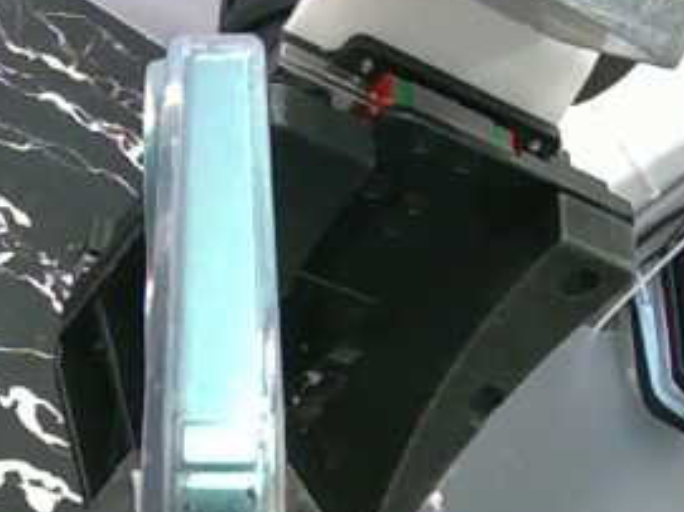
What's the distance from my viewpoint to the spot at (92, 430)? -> The depth is 0.240 m.
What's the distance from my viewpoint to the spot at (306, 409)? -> The depth is 0.251 m.
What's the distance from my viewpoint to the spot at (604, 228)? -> The depth is 0.217 m.
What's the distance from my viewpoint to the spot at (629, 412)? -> The depth is 0.867 m.
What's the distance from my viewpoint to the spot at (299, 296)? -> The depth is 0.235 m.
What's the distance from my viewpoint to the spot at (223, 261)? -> The depth is 0.093 m.
